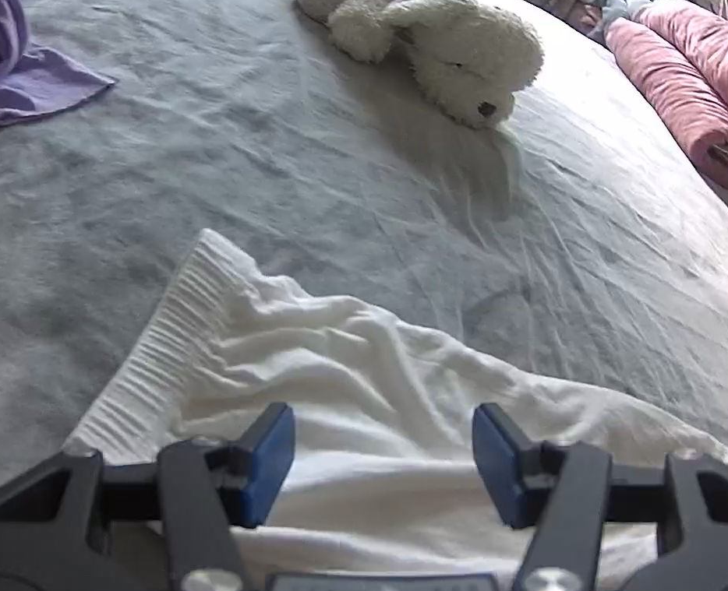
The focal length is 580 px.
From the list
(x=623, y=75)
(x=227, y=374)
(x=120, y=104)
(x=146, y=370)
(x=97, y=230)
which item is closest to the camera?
(x=146, y=370)

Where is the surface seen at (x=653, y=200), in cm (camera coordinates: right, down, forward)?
(36.4, -11.8, 66.4)

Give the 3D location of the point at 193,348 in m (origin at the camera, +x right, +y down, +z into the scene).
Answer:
(-0.061, 0.019, 0.202)

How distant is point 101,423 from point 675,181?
877 mm

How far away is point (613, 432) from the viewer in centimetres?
29.2

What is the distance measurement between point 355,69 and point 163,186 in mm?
281

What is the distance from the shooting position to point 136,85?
330 millimetres

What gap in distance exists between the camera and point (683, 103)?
1032 mm

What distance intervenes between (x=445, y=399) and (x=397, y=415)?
0.03 meters

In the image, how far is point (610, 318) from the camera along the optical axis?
1.323 ft

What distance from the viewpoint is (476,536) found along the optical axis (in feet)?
0.72

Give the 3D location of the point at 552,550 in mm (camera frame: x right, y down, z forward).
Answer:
(24, 33, 67)

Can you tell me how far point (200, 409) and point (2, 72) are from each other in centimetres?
22.9

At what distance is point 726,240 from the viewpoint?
72.9 centimetres

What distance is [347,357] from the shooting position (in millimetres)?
252

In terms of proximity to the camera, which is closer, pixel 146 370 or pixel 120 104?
pixel 146 370

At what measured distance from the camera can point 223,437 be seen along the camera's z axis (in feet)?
0.64

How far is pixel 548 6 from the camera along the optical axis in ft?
7.08

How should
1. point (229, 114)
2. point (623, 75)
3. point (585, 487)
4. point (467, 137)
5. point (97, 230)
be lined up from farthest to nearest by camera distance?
point (623, 75), point (467, 137), point (229, 114), point (97, 230), point (585, 487)

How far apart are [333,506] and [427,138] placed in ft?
1.12

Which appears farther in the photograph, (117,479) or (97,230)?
(97,230)

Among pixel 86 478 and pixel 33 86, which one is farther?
pixel 33 86

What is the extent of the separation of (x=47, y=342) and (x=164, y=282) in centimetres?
6.2
